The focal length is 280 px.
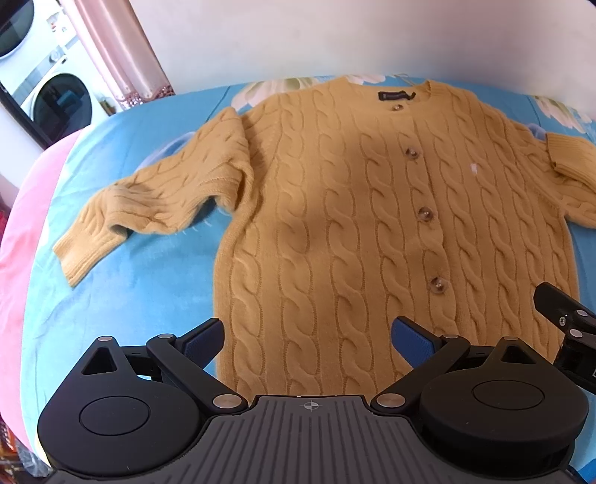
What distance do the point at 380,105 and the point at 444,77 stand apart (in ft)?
0.707

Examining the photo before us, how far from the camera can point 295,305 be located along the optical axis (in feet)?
0.991

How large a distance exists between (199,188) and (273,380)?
8.92 inches

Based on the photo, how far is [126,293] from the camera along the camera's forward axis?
31.9 centimetres

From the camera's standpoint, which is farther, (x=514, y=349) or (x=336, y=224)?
(x=336, y=224)

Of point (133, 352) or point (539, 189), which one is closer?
point (133, 352)

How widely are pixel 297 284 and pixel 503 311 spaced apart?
0.234 meters

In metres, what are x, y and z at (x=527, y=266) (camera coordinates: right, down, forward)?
(0.246, 0.014, 0.237)

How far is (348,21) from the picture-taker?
1.173ft

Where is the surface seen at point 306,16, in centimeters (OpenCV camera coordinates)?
(-0.4, -41.9, 35.3)

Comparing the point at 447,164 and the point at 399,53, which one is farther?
the point at 399,53

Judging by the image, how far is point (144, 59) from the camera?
1.303 ft

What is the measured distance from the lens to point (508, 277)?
23.7 cm

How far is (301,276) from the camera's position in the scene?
314 millimetres

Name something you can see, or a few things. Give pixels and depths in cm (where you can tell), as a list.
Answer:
- blue floral bedsheet (130,283): 32.5 cm
- mustard cable-knit cardigan (373,209)

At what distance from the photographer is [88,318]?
30.4cm

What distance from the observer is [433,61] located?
410 millimetres

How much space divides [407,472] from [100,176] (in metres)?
0.570
